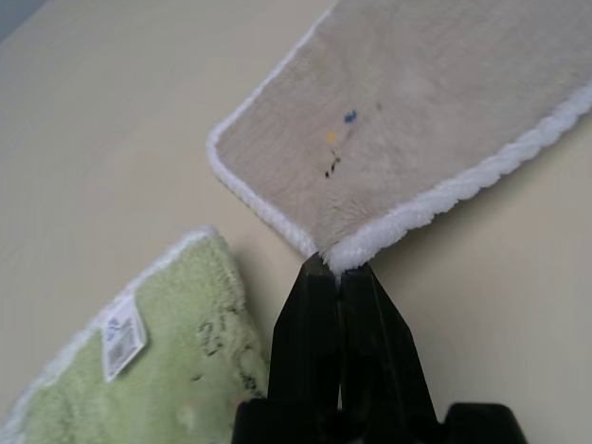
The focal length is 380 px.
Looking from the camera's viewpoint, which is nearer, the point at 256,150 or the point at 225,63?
the point at 256,150

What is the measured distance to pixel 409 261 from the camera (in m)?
0.184

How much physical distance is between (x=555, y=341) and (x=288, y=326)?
4.86 inches

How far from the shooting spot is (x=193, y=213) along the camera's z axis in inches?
10.37

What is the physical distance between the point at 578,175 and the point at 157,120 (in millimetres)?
320

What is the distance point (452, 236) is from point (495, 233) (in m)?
0.019

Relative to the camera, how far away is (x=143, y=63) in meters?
0.419

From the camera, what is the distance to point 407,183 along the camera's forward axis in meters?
0.161

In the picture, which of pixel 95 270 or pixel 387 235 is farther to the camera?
pixel 95 270

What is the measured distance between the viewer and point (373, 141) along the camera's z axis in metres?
0.184

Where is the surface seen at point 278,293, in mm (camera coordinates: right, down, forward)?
(-10, 40, 204)

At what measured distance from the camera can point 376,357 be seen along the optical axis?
73 millimetres

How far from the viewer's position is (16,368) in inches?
10.05

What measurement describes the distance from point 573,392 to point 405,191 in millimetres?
97

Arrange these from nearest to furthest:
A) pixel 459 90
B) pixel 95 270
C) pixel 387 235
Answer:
pixel 387 235 < pixel 459 90 < pixel 95 270

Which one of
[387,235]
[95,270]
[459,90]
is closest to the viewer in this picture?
[387,235]

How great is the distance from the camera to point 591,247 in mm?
155

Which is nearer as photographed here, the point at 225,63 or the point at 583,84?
the point at 583,84

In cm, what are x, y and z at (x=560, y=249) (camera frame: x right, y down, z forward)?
(11.4, 1.2, 16.0)

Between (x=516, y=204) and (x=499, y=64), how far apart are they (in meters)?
0.067

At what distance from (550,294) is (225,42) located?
1.136ft

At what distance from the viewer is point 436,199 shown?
0.144 meters

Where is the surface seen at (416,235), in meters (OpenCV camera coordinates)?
(0.061, 0.007, 0.188)
